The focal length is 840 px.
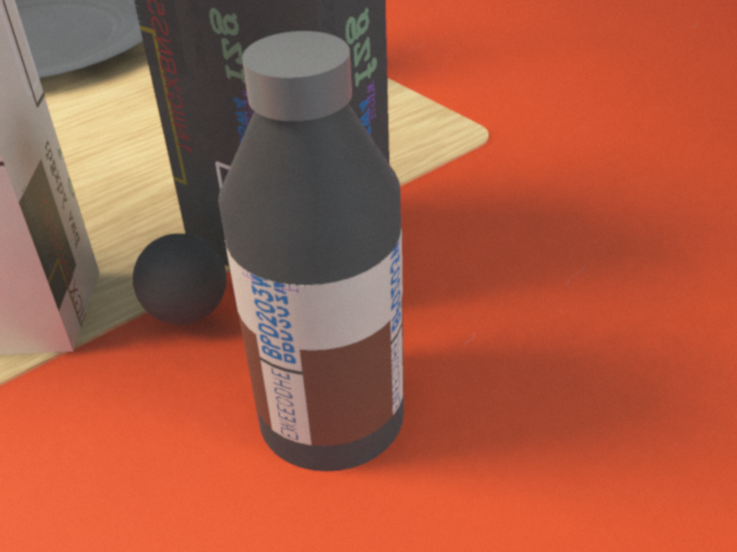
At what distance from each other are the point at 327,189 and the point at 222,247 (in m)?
0.17

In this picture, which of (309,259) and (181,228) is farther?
(181,228)

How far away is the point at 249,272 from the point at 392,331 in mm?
56

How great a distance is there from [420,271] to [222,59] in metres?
0.14

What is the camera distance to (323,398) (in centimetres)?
28.2

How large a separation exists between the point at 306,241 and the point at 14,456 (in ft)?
0.53

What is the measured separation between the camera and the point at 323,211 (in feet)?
0.79

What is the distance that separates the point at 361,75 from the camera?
31.5 centimetres

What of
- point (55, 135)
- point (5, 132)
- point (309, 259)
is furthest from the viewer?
point (55, 135)

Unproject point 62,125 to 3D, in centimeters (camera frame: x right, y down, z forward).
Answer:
(-18.8, -9.3, 51.4)

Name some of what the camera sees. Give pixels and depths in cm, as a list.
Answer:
- ball (179, 278): 34.3 cm

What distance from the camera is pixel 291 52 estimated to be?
0.767 feet

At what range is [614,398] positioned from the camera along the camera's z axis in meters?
0.33

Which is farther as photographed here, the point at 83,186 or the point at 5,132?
the point at 83,186

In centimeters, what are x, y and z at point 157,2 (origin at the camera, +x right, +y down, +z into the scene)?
(-8.2, -10.6, 32.5)

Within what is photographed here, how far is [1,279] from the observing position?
332 mm

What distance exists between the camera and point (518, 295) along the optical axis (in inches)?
14.91

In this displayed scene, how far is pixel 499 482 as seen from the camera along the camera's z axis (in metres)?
0.30
